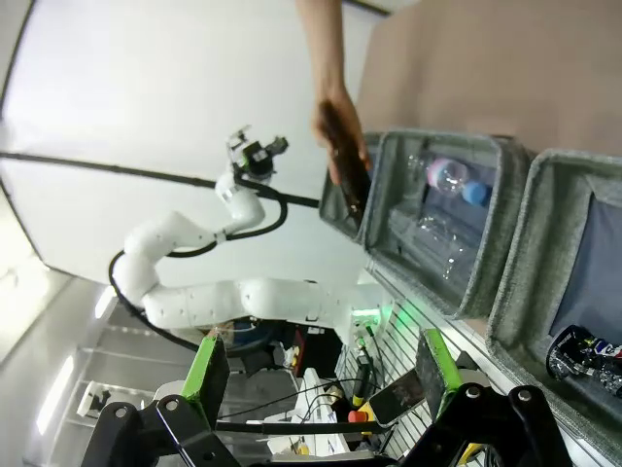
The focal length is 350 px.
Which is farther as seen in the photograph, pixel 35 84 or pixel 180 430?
pixel 35 84

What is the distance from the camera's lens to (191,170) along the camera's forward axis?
1.299 meters

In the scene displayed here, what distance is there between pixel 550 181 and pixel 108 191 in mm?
1455

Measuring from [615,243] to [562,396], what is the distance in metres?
0.159

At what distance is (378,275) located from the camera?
1.020m

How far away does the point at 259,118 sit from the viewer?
1302 millimetres

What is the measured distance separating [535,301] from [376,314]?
620mm

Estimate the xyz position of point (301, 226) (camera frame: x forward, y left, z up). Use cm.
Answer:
(146.9, 4.2, 6.1)

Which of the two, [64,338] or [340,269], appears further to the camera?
[64,338]

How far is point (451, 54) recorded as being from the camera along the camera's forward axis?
56.8 cm

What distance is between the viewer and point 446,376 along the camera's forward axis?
10.0cm

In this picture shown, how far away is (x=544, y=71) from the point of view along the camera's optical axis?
1.191 ft

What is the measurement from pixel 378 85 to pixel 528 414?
0.923 metres

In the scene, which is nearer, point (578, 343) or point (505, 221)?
point (578, 343)

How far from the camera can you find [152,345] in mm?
3093

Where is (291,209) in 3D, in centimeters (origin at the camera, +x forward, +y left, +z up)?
(142.2, 8.4, 12.6)

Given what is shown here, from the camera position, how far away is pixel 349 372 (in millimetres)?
1058

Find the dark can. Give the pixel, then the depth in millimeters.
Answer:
(587, 352), 245 millimeters
